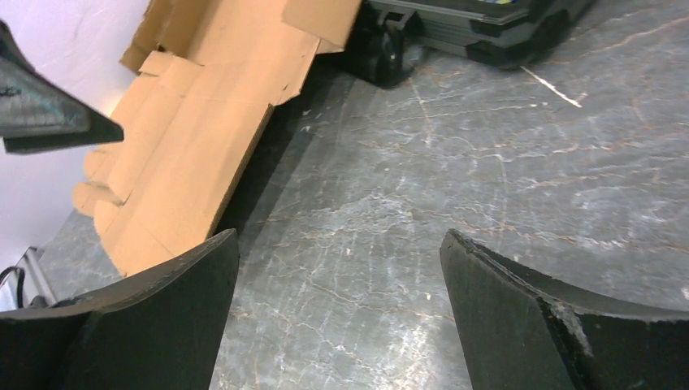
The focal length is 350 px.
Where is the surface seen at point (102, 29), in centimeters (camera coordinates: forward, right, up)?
(69.7, -48.1, 33.4)

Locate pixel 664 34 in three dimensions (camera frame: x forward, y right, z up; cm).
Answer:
(21.9, 20.1, 10.1)

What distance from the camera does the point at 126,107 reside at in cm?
67.6

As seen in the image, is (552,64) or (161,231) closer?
(552,64)

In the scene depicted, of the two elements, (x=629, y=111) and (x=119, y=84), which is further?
(x=119, y=84)

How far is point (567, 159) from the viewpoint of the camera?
0.216m

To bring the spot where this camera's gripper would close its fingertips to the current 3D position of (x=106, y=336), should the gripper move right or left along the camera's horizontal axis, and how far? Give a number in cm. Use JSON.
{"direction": "left", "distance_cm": 4.3}

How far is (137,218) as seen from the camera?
1.472 ft

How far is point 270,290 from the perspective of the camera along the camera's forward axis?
0.976 ft

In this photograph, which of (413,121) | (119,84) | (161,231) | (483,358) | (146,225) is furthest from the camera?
(119,84)

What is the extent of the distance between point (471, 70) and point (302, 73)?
145 millimetres

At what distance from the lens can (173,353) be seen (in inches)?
3.59

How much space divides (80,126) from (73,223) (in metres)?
0.530

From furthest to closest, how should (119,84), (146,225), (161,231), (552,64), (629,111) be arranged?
1. (119,84)
2. (146,225)
3. (161,231)
4. (552,64)
5. (629,111)

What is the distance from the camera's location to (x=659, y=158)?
0.190 m

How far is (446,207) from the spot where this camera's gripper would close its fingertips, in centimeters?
12.1

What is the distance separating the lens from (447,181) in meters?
0.254

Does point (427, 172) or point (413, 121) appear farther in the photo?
point (413, 121)

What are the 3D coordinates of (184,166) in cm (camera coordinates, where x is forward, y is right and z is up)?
(42.8, -19.3, 3.7)

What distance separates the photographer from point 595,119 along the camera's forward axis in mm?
218

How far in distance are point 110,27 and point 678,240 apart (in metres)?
0.906

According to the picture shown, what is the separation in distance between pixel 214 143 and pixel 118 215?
0.213 metres

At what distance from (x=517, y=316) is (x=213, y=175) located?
1.128ft

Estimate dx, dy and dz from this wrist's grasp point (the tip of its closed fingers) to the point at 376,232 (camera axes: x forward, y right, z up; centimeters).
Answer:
(11.7, 2.7, -1.1)

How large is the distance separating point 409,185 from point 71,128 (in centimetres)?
22.4

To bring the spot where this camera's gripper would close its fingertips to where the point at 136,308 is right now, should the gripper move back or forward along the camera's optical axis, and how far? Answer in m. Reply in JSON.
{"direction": "back", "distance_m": 0.075}

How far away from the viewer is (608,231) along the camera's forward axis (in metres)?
0.187
